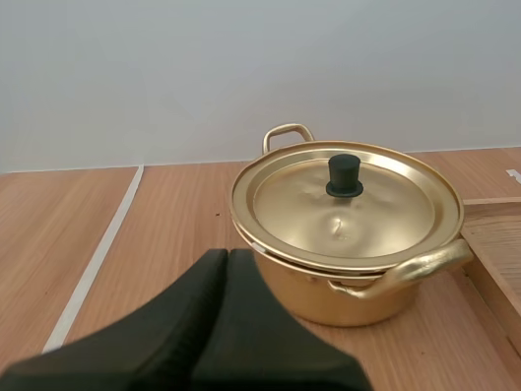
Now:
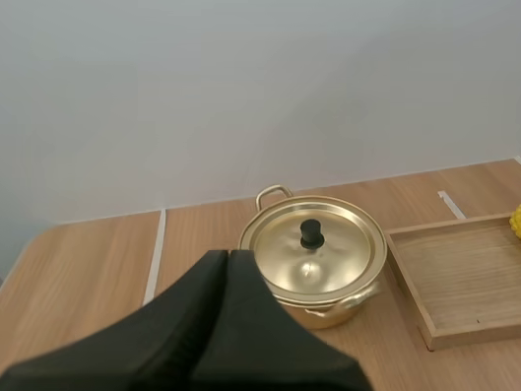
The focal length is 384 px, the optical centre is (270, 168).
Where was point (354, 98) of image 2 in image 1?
[404, 31]
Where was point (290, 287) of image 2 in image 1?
[307, 246]
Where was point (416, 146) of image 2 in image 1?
[477, 110]
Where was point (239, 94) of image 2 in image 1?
[254, 7]
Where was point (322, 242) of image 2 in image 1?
[360, 191]
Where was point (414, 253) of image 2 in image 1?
[486, 234]
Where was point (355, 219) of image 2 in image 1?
[408, 172]
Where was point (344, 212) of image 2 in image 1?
[391, 163]
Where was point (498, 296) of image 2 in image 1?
out of view
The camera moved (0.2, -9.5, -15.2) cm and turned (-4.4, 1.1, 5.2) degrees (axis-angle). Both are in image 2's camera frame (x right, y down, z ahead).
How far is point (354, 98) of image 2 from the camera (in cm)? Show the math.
Match in image 1: (404, 31)
Lens distortion: small
Corrected for the turn = (404, 31) rotated by (4.4, -1.1, -5.2) degrees = (385, -14)
Shift in y = -14 - 98 = -112 px
Pixels from centre = -14 - 168 = -182 px
Depth = (focal length * move down - pixels from centre * move ahead) / shift = (384 * (-9.5) - (-182) * (-15.2)) / (-112) = (-3648 - 2766.4) / (-112) = -6414.4 / (-112) = 57.3 cm
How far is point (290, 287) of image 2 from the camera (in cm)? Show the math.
Match in image 1: (307, 246)
Lens distortion: small
Corrected for the turn = (307, 246) rotated by (4.4, -1.1, -5.2) degrees = (305, 212)
Shift in y = 212 - 287 = -75 px
Pixels from centre = 212 - 168 = 44 px
Depth = (focal length * move down - pixels from centre * move ahead) / shift = (384 * (-9.5) - 44 * (-15.2)) / (-75) = (-3648 - (-668.8)) / (-75) = -2979.2 / (-75) = 39.7 cm
